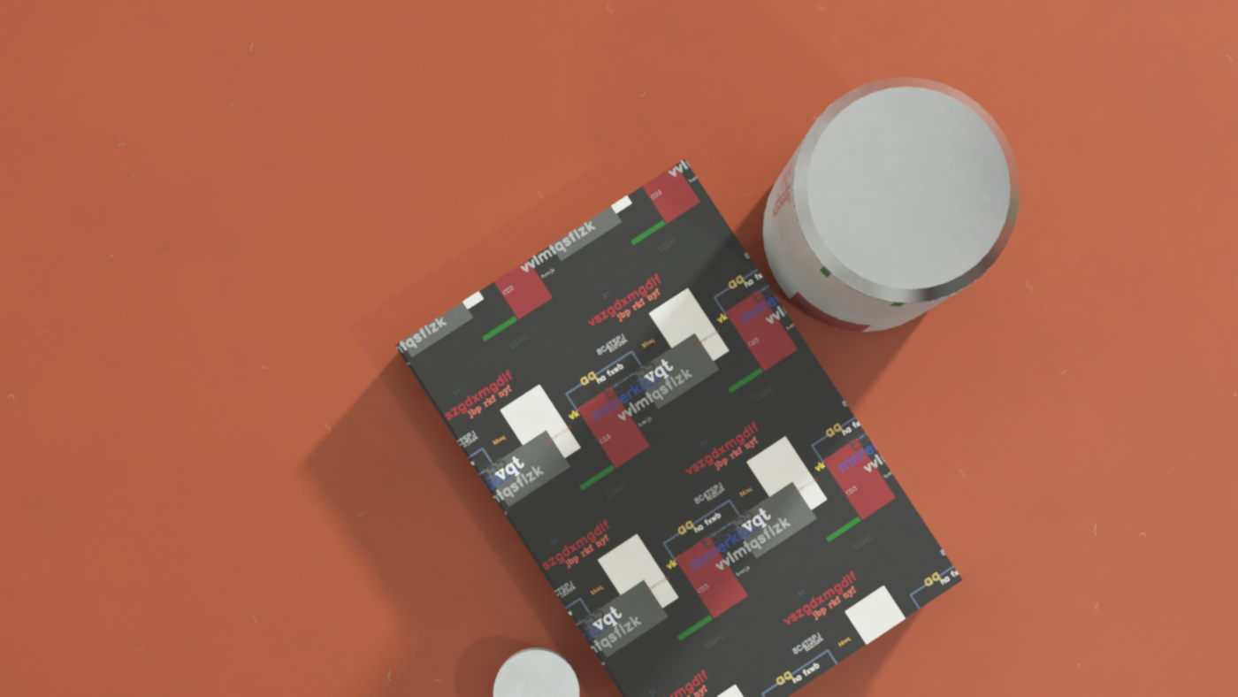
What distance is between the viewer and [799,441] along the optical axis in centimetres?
82.3

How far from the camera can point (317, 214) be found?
0.849 m

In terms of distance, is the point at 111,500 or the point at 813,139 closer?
the point at 813,139

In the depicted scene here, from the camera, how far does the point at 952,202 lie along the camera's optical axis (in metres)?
0.745

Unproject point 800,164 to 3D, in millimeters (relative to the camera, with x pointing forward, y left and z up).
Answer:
(747, -59, 59)

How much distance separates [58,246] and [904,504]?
1.053 ft

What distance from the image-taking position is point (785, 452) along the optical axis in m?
0.822

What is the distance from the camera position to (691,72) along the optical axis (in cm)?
85.8

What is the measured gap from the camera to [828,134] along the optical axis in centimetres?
74.6

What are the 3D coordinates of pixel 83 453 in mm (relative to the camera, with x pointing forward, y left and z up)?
(838, 194, -38)

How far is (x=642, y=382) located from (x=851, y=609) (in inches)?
4.30

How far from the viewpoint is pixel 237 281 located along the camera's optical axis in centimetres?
84.6

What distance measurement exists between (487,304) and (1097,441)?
23.1cm

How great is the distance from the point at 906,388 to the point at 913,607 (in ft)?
0.273

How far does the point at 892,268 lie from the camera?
74.3cm
